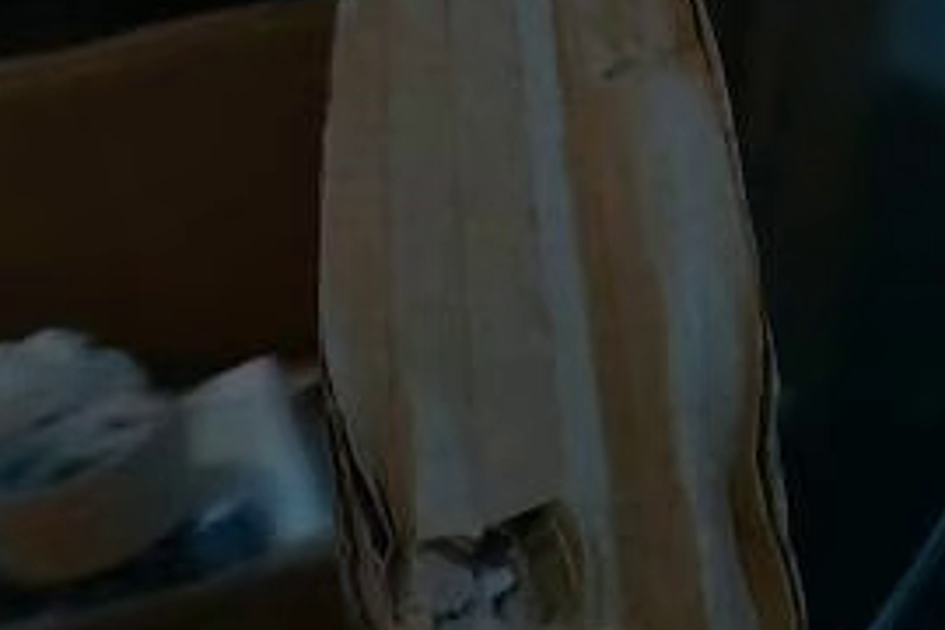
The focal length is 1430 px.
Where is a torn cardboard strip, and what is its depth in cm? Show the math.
Pixel: (547, 334)
Opposite edges: (352, 574), (782, 513)
Apparent size = sqrt((782 - 352)^2 + (574 - 513)^2) = 434 px
Actual size ≈ 3.7 cm
Distance = focal length * actual size / apparent size = 1430 * 3.7 / 434 = 12.2 cm
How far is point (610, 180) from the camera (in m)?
0.13
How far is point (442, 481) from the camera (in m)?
0.12
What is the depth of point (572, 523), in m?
0.12
